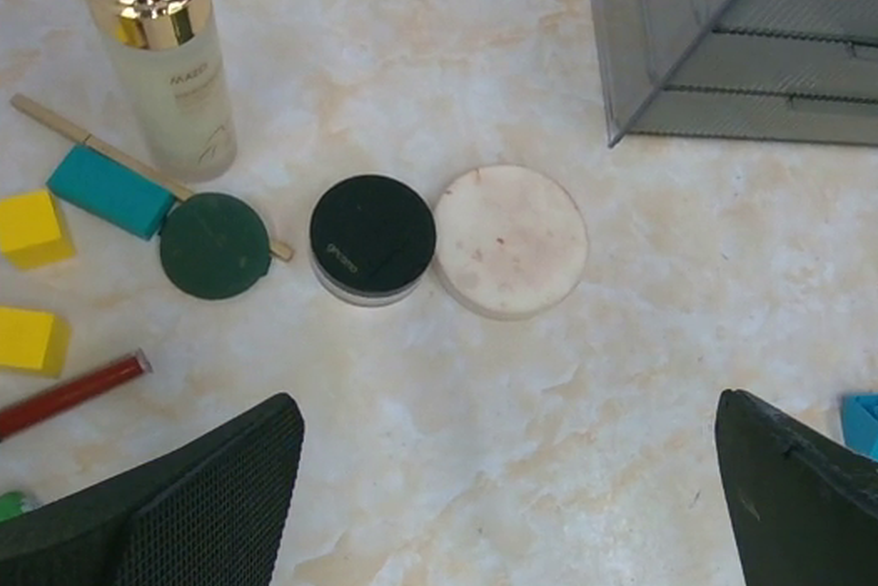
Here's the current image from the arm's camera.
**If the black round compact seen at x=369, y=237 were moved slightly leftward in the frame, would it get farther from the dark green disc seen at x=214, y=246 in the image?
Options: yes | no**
no

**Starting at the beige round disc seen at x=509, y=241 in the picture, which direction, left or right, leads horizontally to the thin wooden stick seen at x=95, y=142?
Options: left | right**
left

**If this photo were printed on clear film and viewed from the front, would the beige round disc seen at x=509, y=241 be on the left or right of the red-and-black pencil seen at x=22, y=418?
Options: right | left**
right

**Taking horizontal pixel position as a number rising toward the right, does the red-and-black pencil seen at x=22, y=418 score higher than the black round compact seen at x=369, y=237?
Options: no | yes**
no

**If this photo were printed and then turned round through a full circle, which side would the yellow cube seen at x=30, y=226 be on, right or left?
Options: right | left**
left

